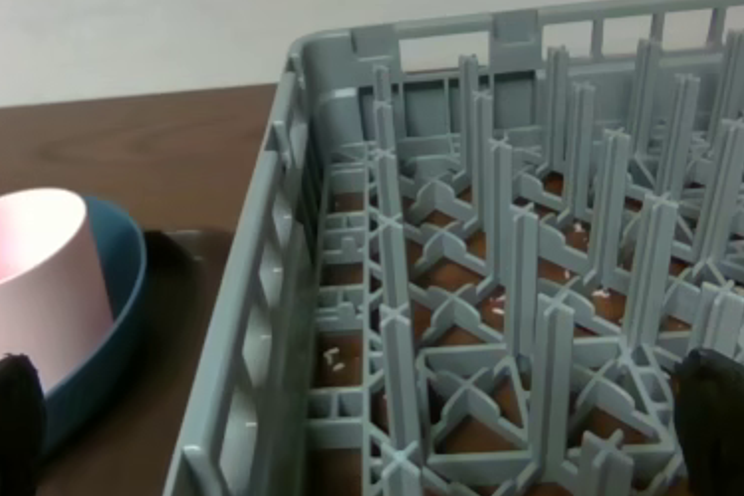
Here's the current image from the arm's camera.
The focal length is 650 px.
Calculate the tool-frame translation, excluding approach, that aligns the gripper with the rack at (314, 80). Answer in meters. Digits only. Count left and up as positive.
+0.023, -0.052
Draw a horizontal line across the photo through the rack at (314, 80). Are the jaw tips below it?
yes
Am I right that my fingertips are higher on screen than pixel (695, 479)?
yes
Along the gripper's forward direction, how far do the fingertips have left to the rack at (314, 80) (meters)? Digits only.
0.350
